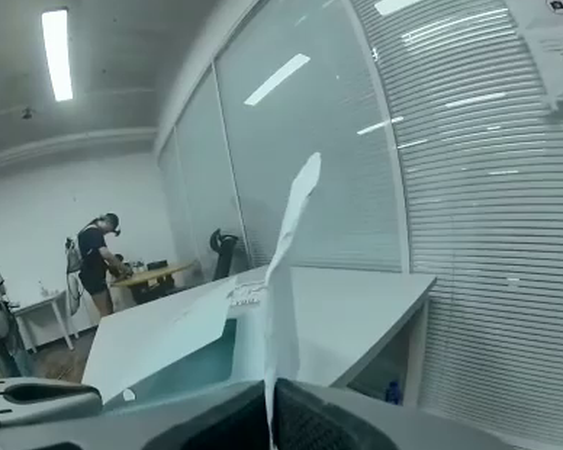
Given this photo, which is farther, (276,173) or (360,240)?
(276,173)

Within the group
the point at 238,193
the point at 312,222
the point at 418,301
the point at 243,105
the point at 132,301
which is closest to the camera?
the point at 418,301

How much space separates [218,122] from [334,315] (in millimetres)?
1643

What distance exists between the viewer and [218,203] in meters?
1.810

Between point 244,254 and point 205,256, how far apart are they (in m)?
0.844

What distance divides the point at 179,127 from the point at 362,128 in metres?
2.185

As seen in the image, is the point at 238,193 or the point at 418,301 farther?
the point at 238,193

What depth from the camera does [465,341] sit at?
23.15 inches

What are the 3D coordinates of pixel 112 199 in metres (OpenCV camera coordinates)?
(-2.462, -0.476, 2.802)

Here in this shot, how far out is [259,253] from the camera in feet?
4.864

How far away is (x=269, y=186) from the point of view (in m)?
1.304

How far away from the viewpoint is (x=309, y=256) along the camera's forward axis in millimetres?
1133

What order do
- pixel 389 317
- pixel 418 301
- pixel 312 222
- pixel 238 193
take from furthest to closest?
1. pixel 238 193
2. pixel 312 222
3. pixel 418 301
4. pixel 389 317

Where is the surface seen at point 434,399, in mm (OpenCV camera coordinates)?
(683, 713, 646)

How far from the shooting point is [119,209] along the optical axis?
9.311 feet

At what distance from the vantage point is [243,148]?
1.443 meters

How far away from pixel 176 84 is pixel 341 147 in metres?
2.309

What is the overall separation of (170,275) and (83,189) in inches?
78.09

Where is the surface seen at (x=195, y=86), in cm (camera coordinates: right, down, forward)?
(-75.7, -128.9, 183.9)

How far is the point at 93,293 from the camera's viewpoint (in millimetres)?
1767

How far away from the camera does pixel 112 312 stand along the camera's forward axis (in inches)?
74.14

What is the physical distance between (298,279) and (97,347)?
0.794 meters

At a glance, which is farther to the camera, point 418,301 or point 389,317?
point 418,301
